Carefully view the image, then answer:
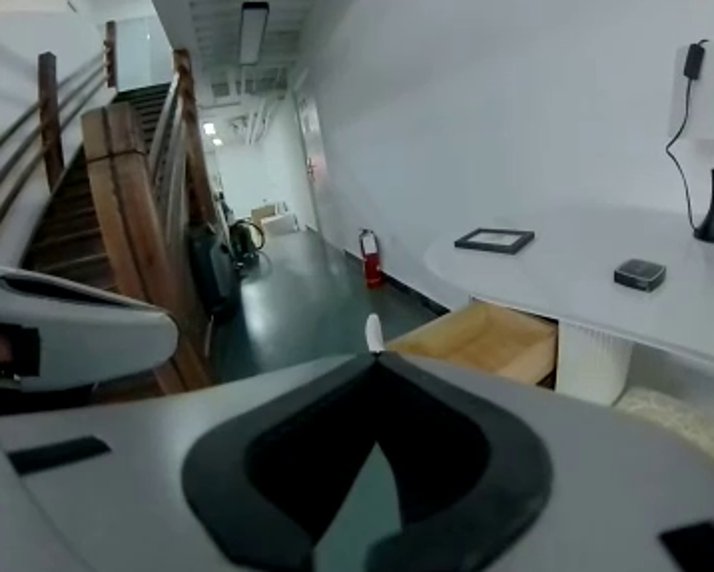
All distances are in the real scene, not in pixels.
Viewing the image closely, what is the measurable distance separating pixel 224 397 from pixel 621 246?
2.202ft

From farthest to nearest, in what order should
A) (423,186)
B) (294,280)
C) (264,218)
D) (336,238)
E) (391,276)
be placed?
(264,218) > (336,238) > (294,280) > (391,276) > (423,186)

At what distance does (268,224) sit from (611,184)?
4588 millimetres

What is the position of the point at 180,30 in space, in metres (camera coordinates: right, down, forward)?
(-1.576, -2.021, 1.782)

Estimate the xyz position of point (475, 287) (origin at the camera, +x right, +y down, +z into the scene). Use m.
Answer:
(0.200, 0.009, 0.495)

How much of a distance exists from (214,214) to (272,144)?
227.6cm

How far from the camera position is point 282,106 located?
12.789 ft

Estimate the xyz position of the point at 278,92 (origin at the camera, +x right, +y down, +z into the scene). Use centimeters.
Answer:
(-123.7, -278.4, 380.8)

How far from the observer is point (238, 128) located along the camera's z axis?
414.2 cm

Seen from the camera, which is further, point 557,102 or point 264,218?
point 264,218

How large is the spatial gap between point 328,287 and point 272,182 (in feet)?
9.235

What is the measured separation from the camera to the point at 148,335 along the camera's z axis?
0.126 meters

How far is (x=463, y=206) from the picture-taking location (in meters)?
1.272

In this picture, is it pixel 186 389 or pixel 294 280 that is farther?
pixel 294 280

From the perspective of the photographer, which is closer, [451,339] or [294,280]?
[451,339]

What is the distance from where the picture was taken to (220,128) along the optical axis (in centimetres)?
404.4

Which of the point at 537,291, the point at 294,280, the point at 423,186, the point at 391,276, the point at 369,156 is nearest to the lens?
the point at 537,291

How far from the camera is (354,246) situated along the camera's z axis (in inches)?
116.55

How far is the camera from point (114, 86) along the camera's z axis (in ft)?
10.739

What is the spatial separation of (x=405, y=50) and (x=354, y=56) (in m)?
0.700

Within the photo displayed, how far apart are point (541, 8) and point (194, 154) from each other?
9.442ft

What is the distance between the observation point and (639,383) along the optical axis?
55.2 cm

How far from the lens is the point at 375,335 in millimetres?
586
